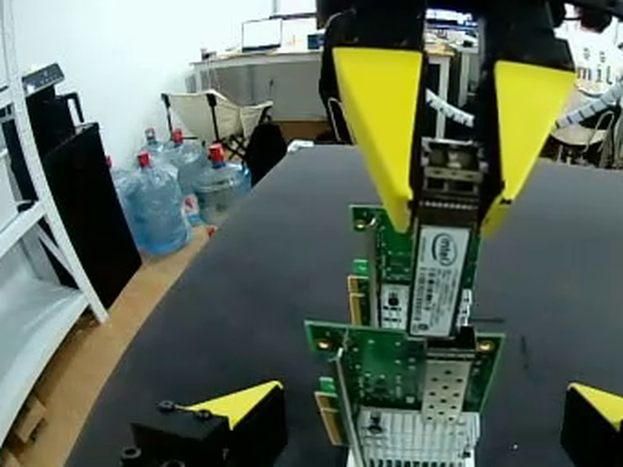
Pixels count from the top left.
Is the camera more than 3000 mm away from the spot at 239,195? nope
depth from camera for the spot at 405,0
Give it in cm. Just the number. 12.1
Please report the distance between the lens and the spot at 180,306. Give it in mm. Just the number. 368
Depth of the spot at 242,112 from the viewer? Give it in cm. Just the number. 207.3
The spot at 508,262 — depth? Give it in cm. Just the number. 35.4
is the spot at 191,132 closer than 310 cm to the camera yep
